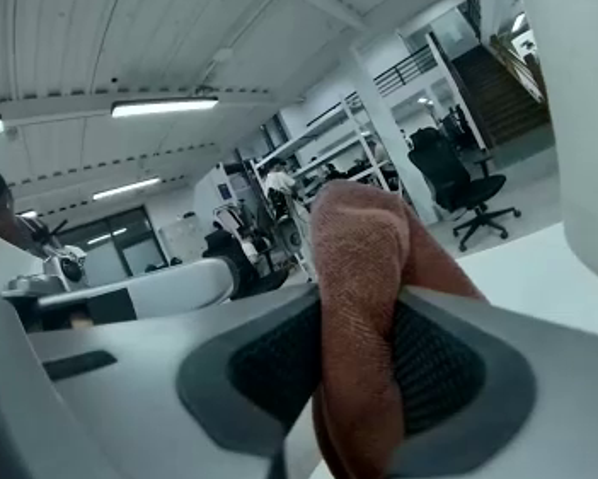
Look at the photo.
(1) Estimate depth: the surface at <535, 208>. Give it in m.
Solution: approx. 1.68 meters
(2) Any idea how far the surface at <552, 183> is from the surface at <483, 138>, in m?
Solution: approx. 2.20 meters
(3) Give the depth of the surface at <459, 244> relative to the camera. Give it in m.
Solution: approx. 2.09 meters
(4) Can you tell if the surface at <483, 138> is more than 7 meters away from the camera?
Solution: no
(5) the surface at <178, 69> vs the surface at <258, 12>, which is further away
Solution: the surface at <178, 69>
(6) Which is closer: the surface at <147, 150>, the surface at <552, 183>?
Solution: the surface at <552, 183>
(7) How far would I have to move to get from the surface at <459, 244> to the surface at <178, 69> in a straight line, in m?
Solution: approx. 3.40 meters
